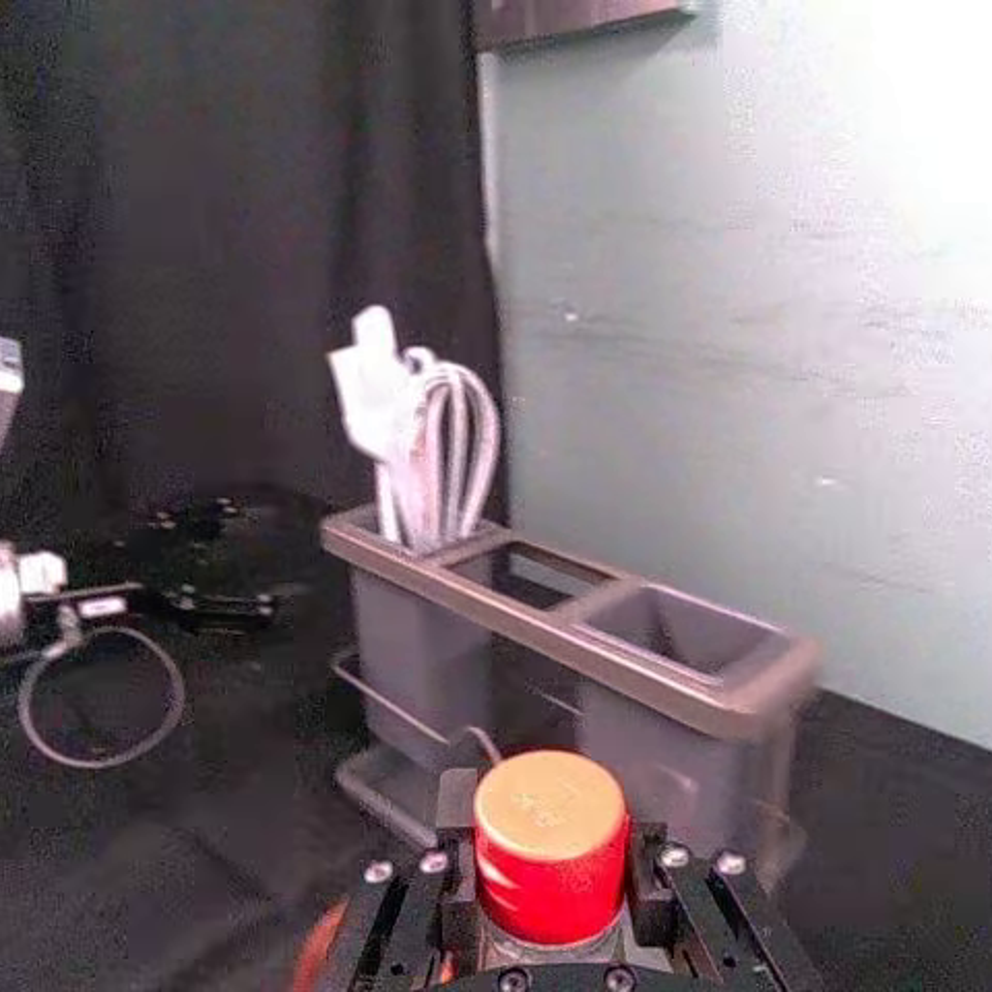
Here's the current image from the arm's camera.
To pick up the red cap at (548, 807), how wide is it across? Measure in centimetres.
2.4 centimetres.

